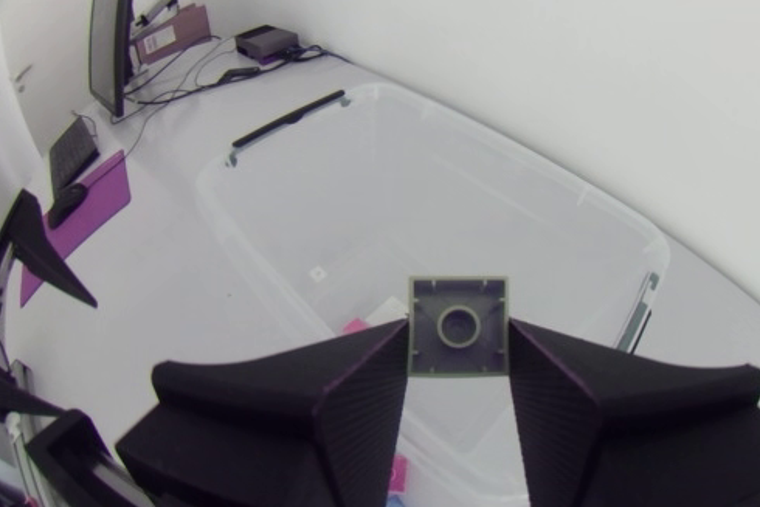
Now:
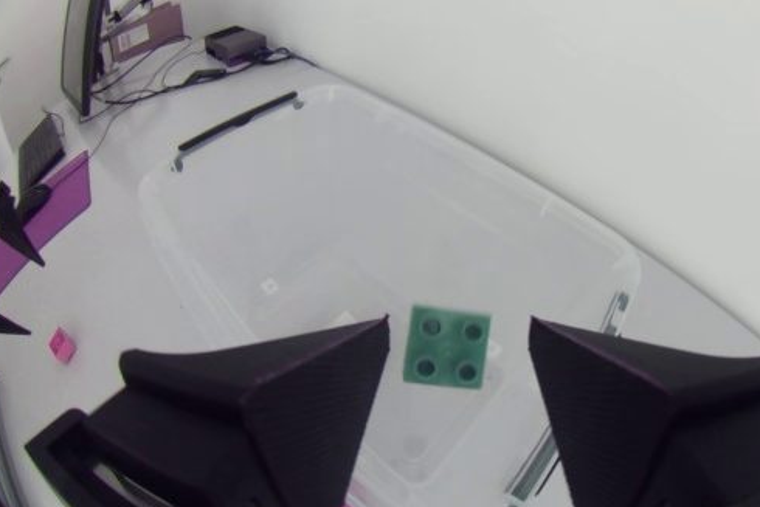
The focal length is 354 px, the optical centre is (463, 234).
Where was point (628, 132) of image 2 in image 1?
[657, 122]
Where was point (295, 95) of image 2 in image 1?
[342, 93]
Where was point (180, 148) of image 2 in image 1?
[234, 144]
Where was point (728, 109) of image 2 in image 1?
[750, 98]
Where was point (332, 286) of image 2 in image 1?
[379, 272]
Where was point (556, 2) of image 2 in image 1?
out of view
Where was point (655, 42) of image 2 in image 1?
[679, 35]
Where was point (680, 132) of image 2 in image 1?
[705, 121]
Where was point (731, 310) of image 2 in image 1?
[757, 296]
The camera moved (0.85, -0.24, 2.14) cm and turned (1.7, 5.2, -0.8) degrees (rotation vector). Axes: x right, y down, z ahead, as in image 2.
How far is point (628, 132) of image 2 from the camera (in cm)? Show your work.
Match in image 1: (657, 122)
Lens distortion: too large to triangulate
Estimated depth ≈ 40.6 cm
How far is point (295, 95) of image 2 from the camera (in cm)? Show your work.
Match in image 1: (342, 93)
Lens distortion: too large to triangulate
Estimated depth ≈ 24.1 cm
